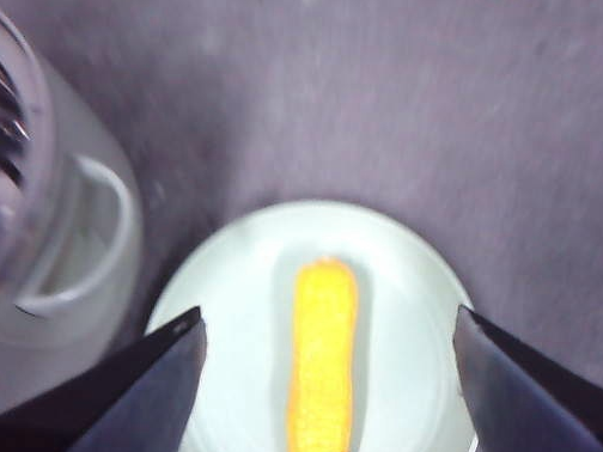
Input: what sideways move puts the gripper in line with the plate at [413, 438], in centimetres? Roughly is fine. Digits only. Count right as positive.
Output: 5
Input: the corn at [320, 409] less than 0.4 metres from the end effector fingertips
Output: yes
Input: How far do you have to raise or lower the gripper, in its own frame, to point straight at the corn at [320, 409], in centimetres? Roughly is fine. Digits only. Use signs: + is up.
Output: -13
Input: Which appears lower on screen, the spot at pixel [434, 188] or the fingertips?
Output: the fingertips
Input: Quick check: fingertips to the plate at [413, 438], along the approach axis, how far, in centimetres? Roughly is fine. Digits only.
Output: 13
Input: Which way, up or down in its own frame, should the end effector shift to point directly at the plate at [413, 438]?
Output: down
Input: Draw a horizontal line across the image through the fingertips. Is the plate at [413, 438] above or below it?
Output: below
